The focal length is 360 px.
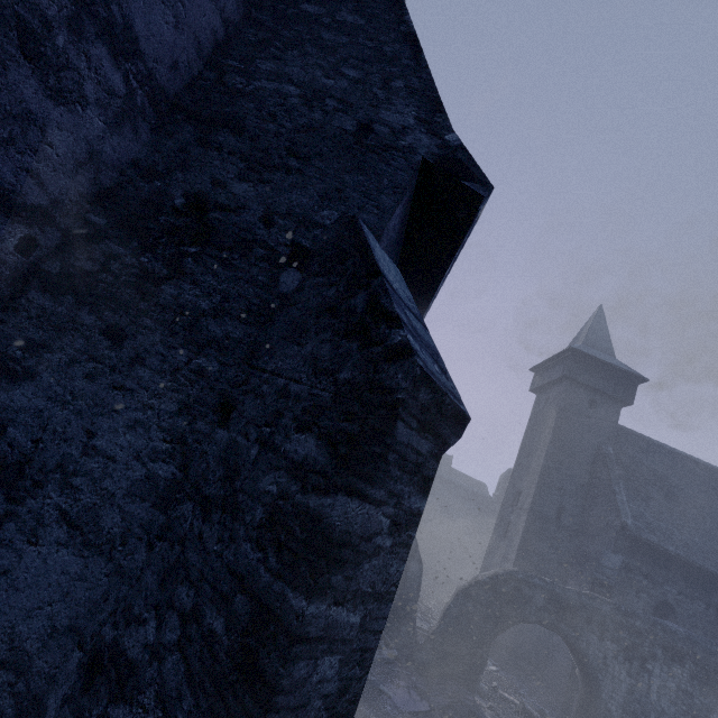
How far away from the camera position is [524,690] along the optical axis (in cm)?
1324

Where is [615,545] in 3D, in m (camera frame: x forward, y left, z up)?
(14.59, -10.42, -7.59)

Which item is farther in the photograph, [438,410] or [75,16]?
[75,16]

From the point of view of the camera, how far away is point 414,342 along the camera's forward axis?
193cm

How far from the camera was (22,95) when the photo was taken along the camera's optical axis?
2.40 m

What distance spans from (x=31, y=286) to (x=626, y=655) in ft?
50.6

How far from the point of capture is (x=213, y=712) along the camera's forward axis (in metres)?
1.48

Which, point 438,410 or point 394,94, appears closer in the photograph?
point 438,410

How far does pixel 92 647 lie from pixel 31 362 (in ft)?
6.50

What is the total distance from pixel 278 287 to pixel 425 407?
5.51 ft

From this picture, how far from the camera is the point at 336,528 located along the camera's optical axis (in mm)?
1568

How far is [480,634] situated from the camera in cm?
1052

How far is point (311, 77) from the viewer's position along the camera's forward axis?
12.0 ft

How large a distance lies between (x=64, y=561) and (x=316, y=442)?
75.2 inches

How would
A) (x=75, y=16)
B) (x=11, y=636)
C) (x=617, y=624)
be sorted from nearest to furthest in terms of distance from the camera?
(x=11, y=636) → (x=75, y=16) → (x=617, y=624)

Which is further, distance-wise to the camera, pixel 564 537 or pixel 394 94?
pixel 564 537

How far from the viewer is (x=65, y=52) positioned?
2.52 metres

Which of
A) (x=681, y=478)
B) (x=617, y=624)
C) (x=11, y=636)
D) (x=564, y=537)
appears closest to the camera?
(x=11, y=636)

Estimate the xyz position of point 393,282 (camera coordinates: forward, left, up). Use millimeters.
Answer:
(2523, -241, 540)

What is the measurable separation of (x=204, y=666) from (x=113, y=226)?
3.24 m

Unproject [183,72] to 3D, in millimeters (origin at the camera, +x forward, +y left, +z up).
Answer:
(3453, 1689, 2757)

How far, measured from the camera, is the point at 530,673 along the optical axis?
595 inches

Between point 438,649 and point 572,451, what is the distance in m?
12.1
